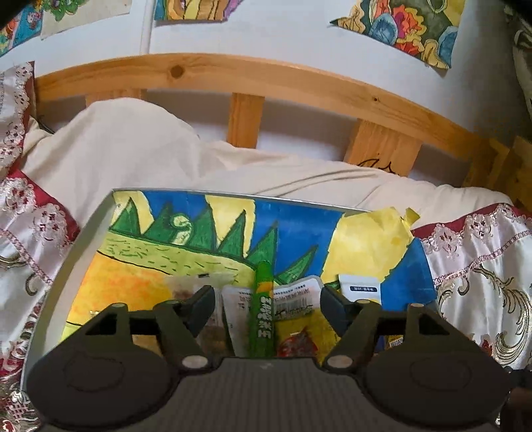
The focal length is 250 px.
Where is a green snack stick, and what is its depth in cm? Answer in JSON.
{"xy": [261, 314], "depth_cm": 17.7}
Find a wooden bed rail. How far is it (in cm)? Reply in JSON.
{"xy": [390, 126], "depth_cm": 31.8}
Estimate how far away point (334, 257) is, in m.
0.256
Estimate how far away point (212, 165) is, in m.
0.295
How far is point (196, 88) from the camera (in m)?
0.295
